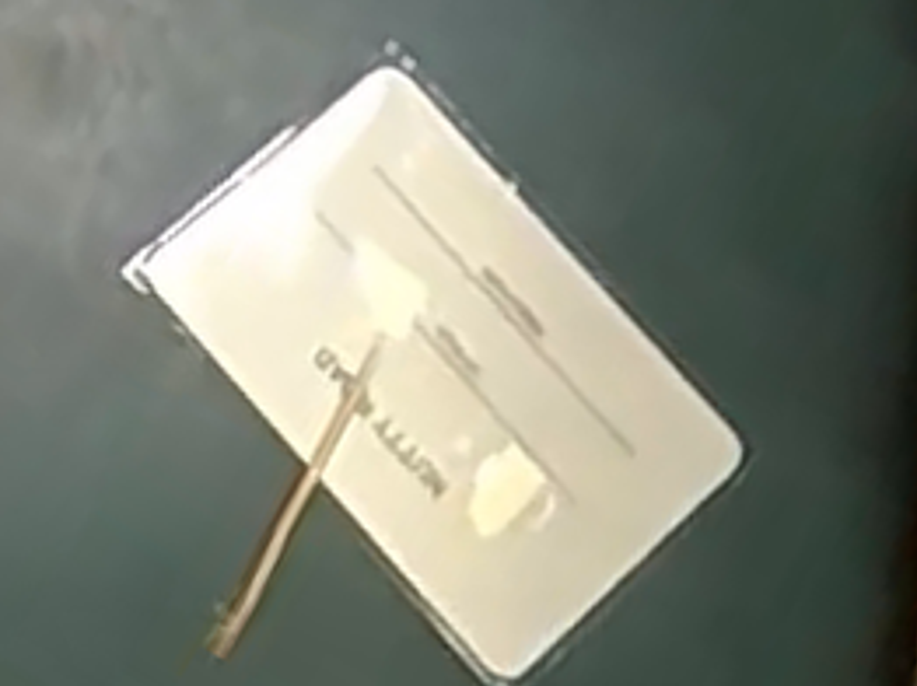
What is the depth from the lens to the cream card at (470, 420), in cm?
33.4
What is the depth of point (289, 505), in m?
0.324
